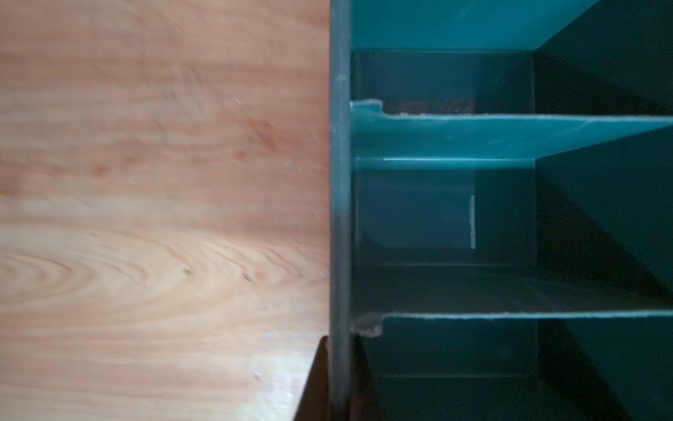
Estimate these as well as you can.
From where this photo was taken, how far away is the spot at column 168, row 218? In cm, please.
Roughly 17.0cm
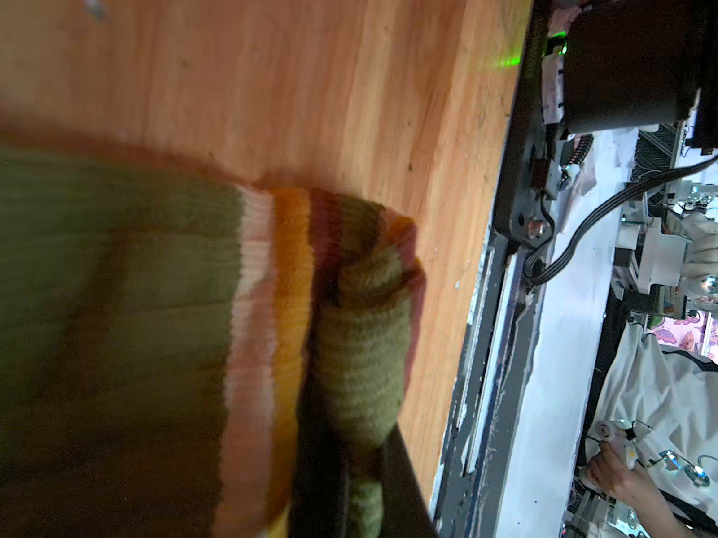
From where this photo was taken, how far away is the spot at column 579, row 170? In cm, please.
Roughly 26.2cm
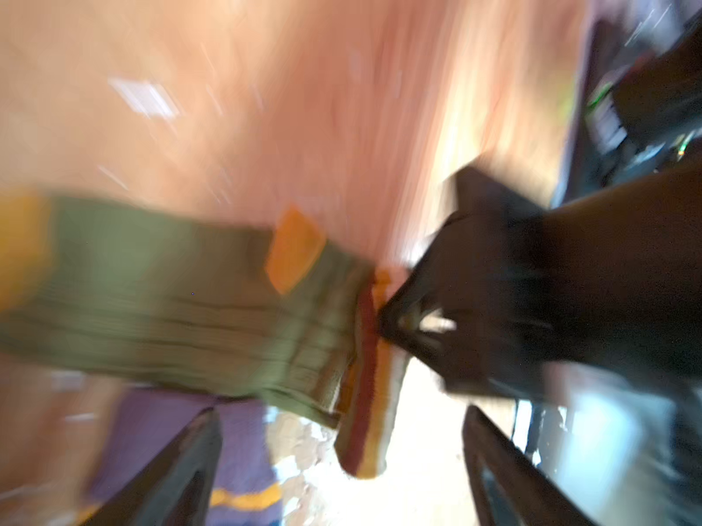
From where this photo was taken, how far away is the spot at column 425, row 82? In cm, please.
Roughly 22.2cm
